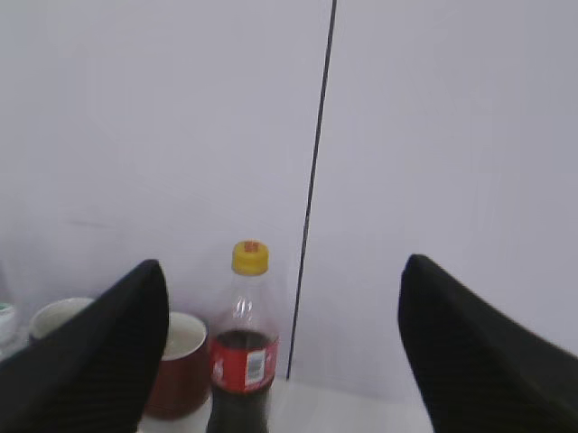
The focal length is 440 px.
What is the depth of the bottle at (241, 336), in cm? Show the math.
Actual size ≈ 6.1 cm
Opposite edges: (211, 336), (278, 338)
Size in the image = √((278 − 211)² + (338 − 336)²) = 67 px
Depth = focal length × actual size ÷ size in the image = 440 × 6.1 ÷ 67 = 40.1 cm
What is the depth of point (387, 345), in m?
0.506
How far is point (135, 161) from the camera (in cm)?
48.3
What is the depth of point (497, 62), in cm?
38.5
